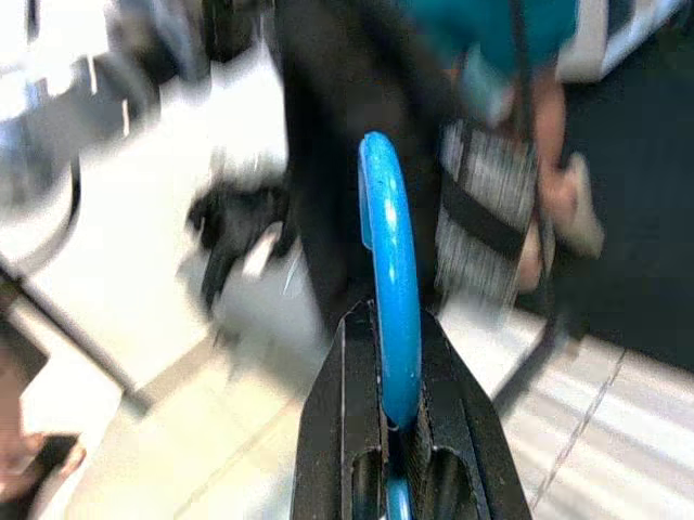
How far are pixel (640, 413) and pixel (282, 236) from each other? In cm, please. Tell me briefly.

The distance from pixel (640, 413) to pixel (282, 236) is 75.4 centimetres.

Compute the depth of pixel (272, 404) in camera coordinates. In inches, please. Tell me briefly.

Pixel (272, 404) appears at a camera distance of 41.0 inches.

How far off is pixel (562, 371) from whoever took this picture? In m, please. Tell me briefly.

Pixel (562, 371) has a depth from the camera of 0.850 metres.

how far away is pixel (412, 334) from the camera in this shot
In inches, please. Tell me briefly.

Pixel (412, 334) lies at roughly 2.6 inches from the camera.

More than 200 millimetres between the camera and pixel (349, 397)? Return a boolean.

false

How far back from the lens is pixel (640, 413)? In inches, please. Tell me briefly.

The distance from the camera to pixel (640, 413) is 29.2 inches.

